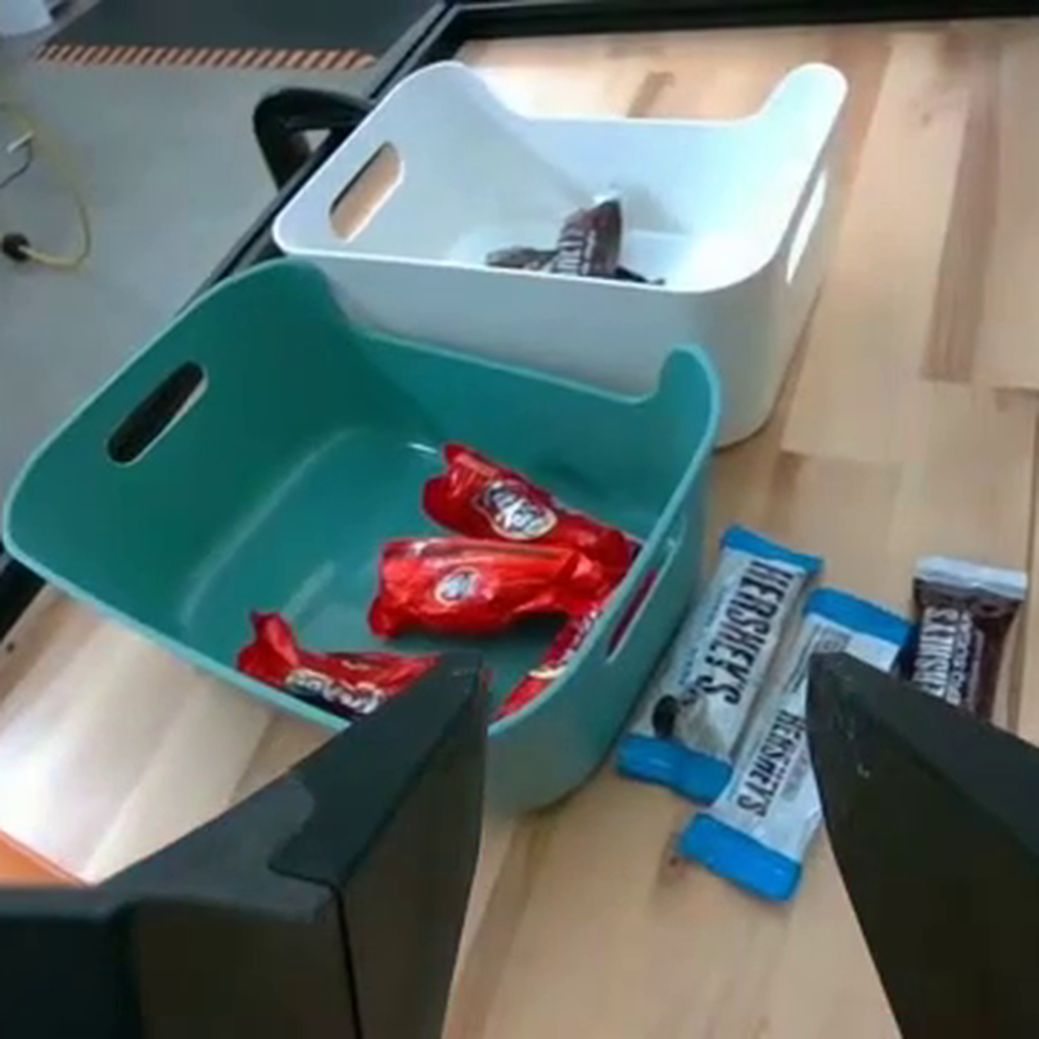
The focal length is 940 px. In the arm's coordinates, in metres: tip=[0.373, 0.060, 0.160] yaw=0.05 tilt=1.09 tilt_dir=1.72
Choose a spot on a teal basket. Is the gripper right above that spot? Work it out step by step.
Teal basket: pixel (154, 503)
Spot straight below the gripper: below the image
Offset right in the image: about -0.184 m
Offset up in the image: about 0.171 m
Image right, in the arm's axes = (cos(yaw), sin(yaw)) = (cos(0.05), sin(0.05)) = (0.999, 0.050)
Image up, in the arm's axes = (-sin(yaw), cos(yaw)) = (-0.050, 0.999)
Move = offset right * image right + offset up * image up = -0.184 * (0.999, 0.050) + 0.171 * (-0.050, 0.999) = (-0.192, 0.162) m
Target = tip + move = (0.373, 0.060) + (-0.192, 0.162) = (0.181, 0.222) m
Length of the move = sqrt((-0.192)^2 + 0.162^2) = 0.251 m
Lined up (within 0.02 m)? 0.251 >= 0.02, so no
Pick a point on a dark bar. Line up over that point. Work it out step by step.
Dark bar: pixel (968, 627)
Spot straight below the gripper: below the image
Offset right in the image: about 0.082 m
Offset up in the image: about 0.102 m
Image right, in the arm's axes = (cos(yaw), sin(yaw)) = (cos(0.05), sin(0.05)) = (0.999, 0.050)
Image up, in the arm's axes = (-sin(yaw), cos(yaw)) = (-0.050, 0.999)
Move = offset right * image right + offset up * image up = 0.082 * (0.999, 0.050) + 0.102 * (-0.050, 0.999) = (0.077, 0.106) m
Target = tip + move = (0.373, 0.060) + (0.077, 0.106) = (0.450, 0.166) m
Length of the move = sqrt(0.077^2 + 0.106^2) = 0.131 m
Lined up already (within 0.02 m)? 0.131 >= 0.02, so no
